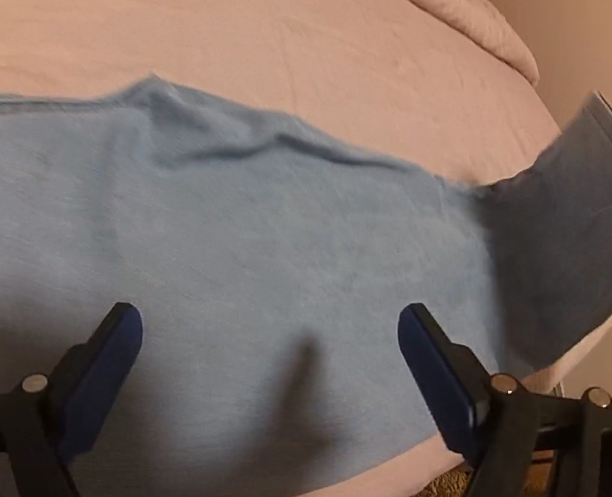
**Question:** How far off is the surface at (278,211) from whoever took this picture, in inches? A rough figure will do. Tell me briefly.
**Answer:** In this image, the depth of the surface at (278,211) is roughly 8 in.

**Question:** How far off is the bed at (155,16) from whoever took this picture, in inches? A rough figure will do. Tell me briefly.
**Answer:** In this image, the depth of the bed at (155,16) is roughly 9 in.

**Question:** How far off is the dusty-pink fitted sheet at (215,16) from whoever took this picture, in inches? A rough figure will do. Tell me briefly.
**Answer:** In this image, the depth of the dusty-pink fitted sheet at (215,16) is roughly 10 in.

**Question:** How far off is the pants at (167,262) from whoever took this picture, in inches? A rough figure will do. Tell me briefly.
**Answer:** In this image, the depth of the pants at (167,262) is roughly 6 in.

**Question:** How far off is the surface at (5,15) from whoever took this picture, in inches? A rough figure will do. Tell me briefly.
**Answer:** In this image, the depth of the surface at (5,15) is roughly 6 in.

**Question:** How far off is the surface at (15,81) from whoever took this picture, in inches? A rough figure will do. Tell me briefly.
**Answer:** In this image, the depth of the surface at (15,81) is roughly 6 in.

